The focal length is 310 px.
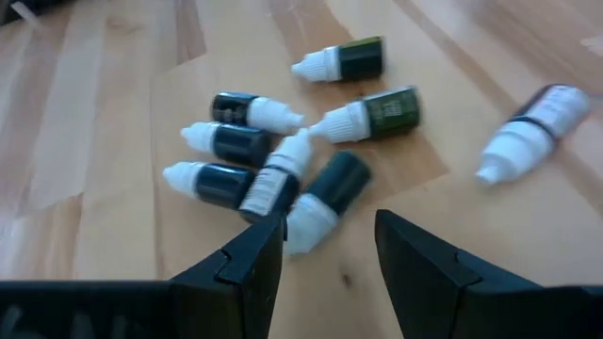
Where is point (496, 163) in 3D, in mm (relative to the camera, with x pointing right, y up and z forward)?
(69, 3, 108)

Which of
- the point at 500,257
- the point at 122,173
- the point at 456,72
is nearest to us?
the point at 500,257

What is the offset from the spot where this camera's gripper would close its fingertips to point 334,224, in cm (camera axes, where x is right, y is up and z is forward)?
(0.2, -0.1, 0.8)

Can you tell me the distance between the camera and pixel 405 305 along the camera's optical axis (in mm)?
81

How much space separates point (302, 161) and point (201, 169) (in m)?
0.046

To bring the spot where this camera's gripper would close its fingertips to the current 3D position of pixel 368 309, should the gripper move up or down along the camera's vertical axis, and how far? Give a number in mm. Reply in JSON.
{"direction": "down", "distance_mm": 29}

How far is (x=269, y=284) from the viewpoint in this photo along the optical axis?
0.084 metres

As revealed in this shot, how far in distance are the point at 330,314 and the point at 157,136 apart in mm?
141

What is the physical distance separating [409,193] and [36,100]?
0.287 m

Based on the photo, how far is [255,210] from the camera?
0.383ft

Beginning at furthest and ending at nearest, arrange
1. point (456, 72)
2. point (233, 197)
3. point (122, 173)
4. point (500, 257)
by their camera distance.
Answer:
1. point (122, 173)
2. point (456, 72)
3. point (233, 197)
4. point (500, 257)

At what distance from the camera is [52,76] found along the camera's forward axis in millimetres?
253

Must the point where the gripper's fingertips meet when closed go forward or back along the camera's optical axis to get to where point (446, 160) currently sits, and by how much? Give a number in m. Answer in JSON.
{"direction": "forward", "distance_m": 0.018}

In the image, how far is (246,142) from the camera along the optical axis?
139mm

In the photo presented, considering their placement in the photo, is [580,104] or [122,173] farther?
[122,173]

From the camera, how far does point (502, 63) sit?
0.146 metres

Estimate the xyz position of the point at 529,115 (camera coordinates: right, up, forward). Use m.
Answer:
(0.082, 0.021, 0.109)

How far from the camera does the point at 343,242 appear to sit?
0.120 metres

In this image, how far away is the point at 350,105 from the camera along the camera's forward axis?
0.440 ft

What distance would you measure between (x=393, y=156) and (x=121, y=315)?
0.119 m

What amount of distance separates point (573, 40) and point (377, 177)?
11.6 cm

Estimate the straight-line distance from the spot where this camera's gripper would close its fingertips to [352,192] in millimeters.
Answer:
16

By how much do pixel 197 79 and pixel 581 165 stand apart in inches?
8.01

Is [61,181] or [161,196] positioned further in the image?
[61,181]

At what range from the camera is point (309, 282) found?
0.116 m

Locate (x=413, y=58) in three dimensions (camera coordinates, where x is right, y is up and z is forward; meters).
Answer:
(0.059, 0.061, 0.162)

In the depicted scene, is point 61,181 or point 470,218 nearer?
point 470,218
